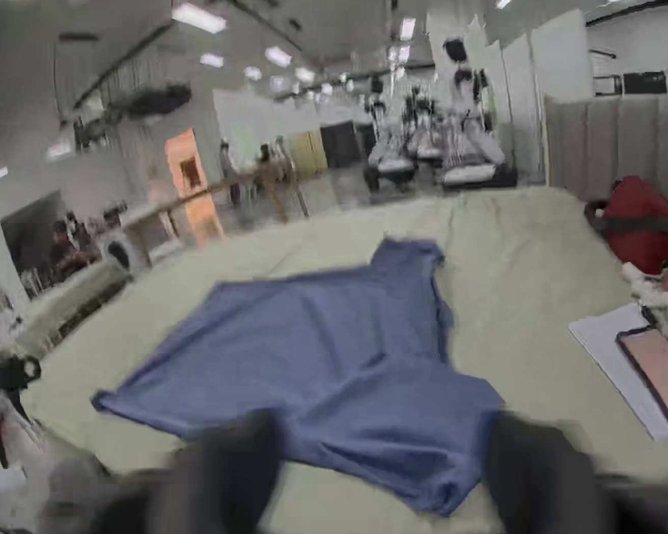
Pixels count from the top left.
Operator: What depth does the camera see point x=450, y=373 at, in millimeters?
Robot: The camera is 302 mm from point x=450, y=373.
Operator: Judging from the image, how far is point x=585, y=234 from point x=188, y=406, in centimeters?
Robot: Around 88 cm, point to point.
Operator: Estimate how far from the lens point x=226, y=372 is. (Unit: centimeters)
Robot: I'd say 44 cm.
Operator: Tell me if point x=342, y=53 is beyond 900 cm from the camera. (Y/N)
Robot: N
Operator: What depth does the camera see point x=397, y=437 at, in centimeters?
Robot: 25 cm.
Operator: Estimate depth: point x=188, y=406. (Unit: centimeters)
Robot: 38 cm, roughly.
